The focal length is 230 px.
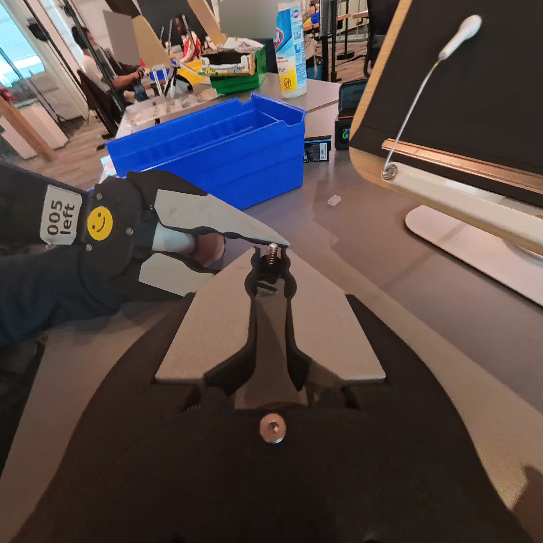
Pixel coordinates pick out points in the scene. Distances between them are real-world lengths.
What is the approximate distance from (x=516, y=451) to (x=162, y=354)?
0.653 feet

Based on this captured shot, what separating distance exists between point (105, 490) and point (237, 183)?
0.319 metres

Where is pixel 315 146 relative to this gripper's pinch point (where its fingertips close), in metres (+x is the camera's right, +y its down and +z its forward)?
(0.076, -0.200, 0.240)

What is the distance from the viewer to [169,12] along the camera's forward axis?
4637 millimetres

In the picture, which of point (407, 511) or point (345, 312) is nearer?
point (407, 511)

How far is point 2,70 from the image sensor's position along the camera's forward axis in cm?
410.3

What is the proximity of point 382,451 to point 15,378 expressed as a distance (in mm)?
1664

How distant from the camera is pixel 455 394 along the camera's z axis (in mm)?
153

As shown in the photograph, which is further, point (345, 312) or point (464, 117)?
point (464, 117)

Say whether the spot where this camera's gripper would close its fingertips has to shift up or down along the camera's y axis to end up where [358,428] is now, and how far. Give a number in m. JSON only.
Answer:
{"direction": "down", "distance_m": 0.049}

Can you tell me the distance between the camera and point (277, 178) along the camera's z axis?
0.336m

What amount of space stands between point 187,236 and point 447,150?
8.13 inches

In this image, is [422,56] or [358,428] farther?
[422,56]

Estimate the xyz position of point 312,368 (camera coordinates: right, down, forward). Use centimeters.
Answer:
(1.2, 2.9, 6.8)

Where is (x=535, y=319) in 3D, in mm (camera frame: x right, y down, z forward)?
(201, 36, 173)

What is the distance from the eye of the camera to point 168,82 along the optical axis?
1.230m

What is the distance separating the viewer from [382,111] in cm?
19.5

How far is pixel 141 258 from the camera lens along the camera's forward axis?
17.2cm

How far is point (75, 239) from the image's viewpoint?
178mm

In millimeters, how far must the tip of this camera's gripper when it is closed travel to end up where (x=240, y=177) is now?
200

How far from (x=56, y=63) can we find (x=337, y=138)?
694.1 centimetres

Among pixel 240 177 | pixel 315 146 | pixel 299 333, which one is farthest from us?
pixel 315 146

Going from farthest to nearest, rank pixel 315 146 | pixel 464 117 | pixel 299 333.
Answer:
pixel 315 146 → pixel 464 117 → pixel 299 333

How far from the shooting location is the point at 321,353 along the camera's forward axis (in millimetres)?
70

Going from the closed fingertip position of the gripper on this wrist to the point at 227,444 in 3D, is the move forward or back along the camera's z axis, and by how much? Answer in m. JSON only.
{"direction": "back", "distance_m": 0.106}

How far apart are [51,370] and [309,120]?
0.660m

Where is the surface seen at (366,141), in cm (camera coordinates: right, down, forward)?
(8.6, -11.8, 20.7)
